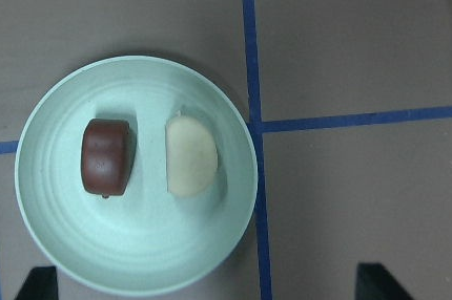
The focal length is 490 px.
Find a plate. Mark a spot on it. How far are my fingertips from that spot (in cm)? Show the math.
Where the fingertips would meet: pixel (203, 276), depth ~ 16.0 cm
Plate: pixel (147, 241), depth ~ 43.1 cm
Ahead = object depth - fingertip depth = 43.1 - 16.0 = 27.1 cm
Right of the fingertips ~ -2.9 cm
Down from the fingertips ~ 6.8 cm
Distance = sqrt(ahead**2 + right**2 + down**2) = sqrt(27.1**2 + (-2.9)**2 + 6.8**2) = 28.1 cm
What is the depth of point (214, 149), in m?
0.393
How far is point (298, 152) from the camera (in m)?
0.424
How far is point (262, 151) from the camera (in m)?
0.425
